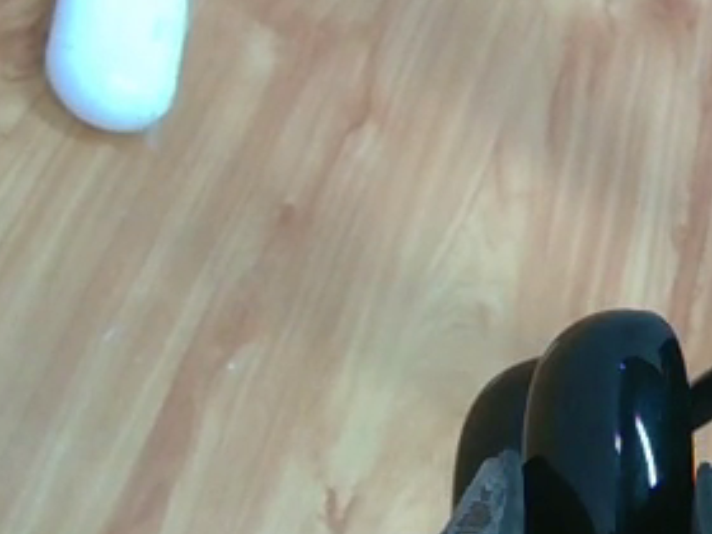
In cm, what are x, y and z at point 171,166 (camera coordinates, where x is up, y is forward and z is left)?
(3.3, 40.6, 6.0)

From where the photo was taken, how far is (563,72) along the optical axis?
0.532 meters

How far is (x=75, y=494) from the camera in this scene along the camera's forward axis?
35.2cm

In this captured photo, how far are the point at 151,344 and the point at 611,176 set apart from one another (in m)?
0.248

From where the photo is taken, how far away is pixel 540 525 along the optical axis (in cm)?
13.6

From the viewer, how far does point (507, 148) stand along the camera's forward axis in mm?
495

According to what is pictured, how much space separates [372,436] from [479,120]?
0.158 m

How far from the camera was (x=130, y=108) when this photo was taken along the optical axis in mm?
385

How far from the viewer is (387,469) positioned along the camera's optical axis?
0.409 metres

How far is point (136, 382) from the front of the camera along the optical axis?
1.224 ft

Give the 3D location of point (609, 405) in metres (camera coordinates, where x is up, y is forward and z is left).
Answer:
(-0.018, 0.139, -0.033)

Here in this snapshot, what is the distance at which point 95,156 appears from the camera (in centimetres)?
39.3

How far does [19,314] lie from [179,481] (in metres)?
0.069

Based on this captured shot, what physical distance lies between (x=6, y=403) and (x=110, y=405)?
0.097ft

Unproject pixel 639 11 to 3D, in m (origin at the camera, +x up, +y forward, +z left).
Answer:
(0.137, 0.581, -0.151)

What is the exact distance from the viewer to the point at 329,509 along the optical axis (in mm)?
391

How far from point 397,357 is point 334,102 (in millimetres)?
104
